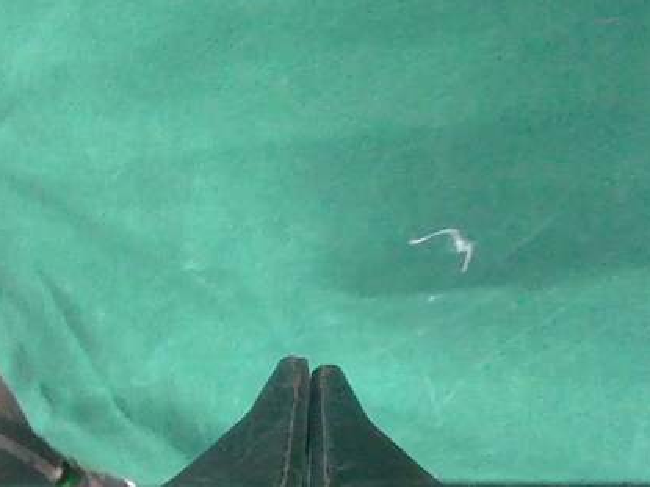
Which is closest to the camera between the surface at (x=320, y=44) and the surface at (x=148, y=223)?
The surface at (x=320, y=44).
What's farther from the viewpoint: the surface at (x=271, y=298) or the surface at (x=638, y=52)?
The surface at (x=271, y=298).
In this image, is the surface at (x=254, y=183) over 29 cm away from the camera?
No.
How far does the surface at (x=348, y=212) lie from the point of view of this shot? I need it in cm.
Approx. 14.8 cm.
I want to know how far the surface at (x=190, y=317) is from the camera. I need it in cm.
Approx. 18.6 cm.
